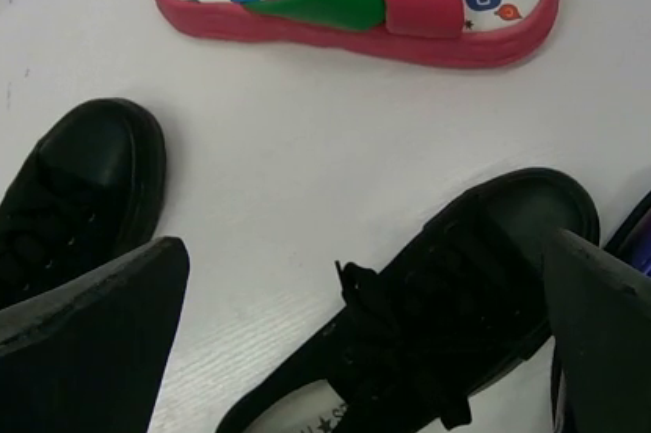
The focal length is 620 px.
The black shoe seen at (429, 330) lands on which side, right or left, if the image is flipped side-to-side? left
If someone blew on the black shoe from the side facing the middle of the photo, which way would it drift in the image, right or left? right
